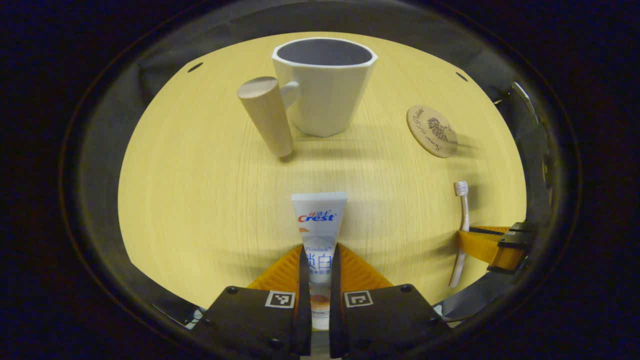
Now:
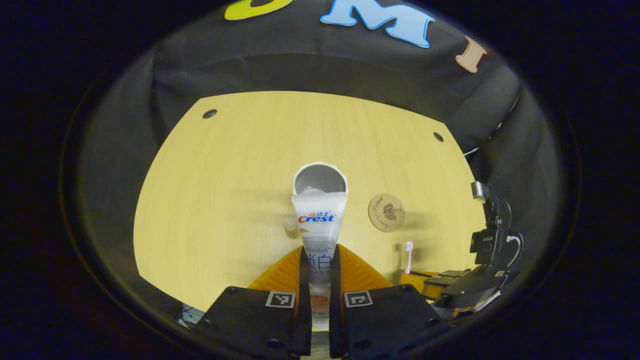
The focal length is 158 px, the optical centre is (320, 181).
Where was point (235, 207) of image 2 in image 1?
[207, 134]
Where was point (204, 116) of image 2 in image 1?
[189, 70]
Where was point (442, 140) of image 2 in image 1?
[466, 80]
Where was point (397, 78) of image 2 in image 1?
[402, 16]
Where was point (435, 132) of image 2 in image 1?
[457, 72]
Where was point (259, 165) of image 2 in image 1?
[244, 84]
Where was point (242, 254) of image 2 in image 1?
[209, 201]
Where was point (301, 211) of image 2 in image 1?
moved
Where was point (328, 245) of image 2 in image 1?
moved
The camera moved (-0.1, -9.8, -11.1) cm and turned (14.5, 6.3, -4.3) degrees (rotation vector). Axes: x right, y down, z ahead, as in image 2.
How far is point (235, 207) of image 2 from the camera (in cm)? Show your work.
Match in image 1: (207, 134)
Lens distortion: too large to triangulate
Depth ≈ 27.1 cm
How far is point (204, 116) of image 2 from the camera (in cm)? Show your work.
Match in image 1: (189, 70)
Lens distortion: too large to triangulate
Depth ≈ 40.0 cm
